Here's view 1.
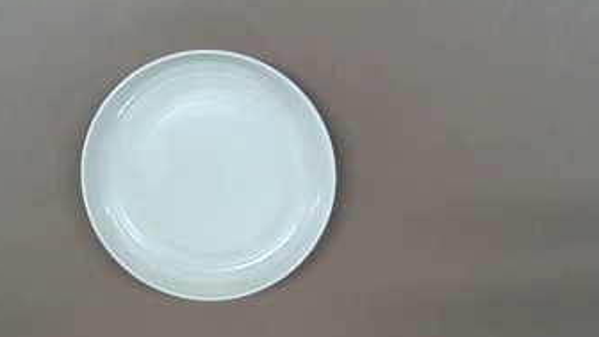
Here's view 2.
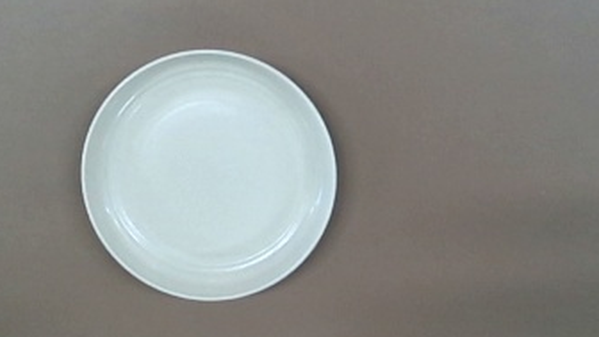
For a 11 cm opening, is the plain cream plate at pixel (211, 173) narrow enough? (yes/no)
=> No.
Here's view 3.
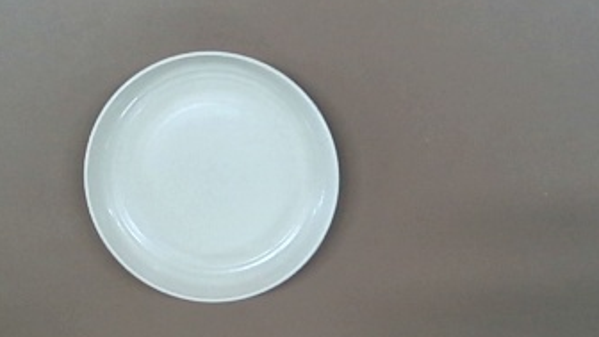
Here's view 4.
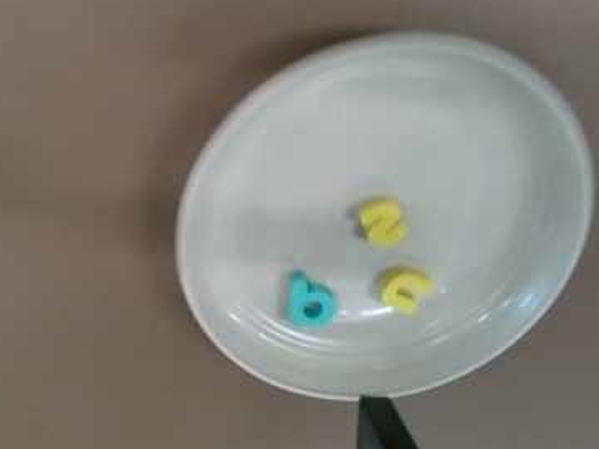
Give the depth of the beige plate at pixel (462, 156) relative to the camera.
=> 30.9 cm.
